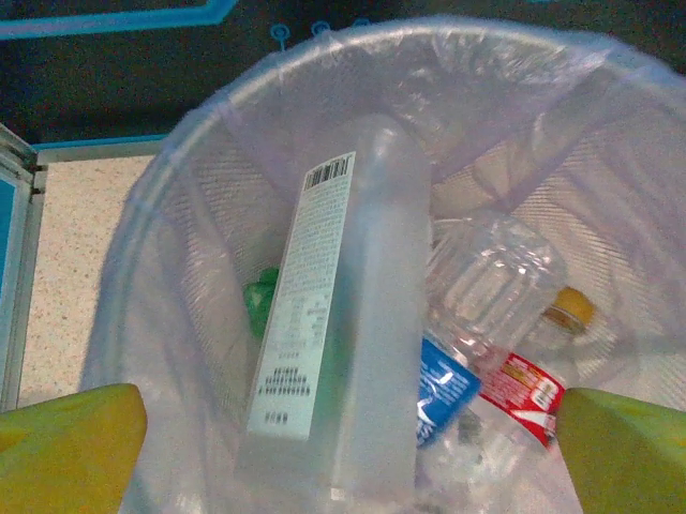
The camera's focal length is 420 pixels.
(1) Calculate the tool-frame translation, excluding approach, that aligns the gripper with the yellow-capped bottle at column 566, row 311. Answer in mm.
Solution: right: 131 / down: 71
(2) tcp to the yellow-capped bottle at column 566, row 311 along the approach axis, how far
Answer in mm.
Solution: 143
